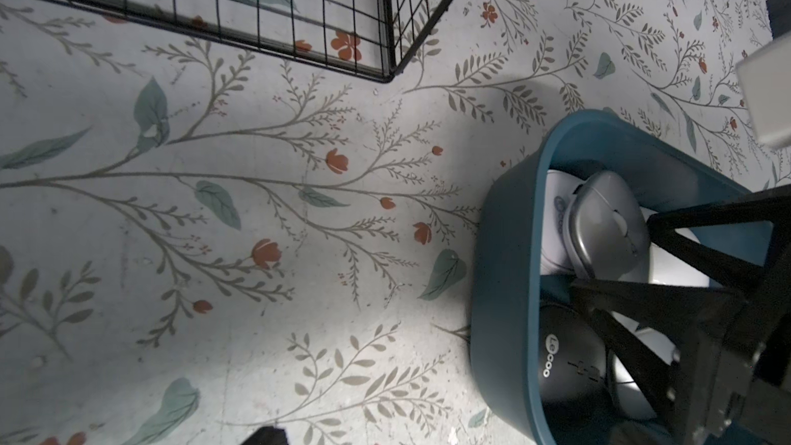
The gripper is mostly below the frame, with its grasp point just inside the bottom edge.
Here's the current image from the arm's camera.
**Does the ray from the fingers go within 4 cm of the black mouse at (574, 365)?**
no

**Does the ray from the fingers go within 5 cm of the grey mouse at (607, 217)?**
no

**Find the distance between the black mouse at (574, 365) and the camera. Roughly is fine.**
19 cm

**Tell me the along-axis distance from the gripper's tips to the grey mouse at (607, 217). Roughly is fine.**
12 cm

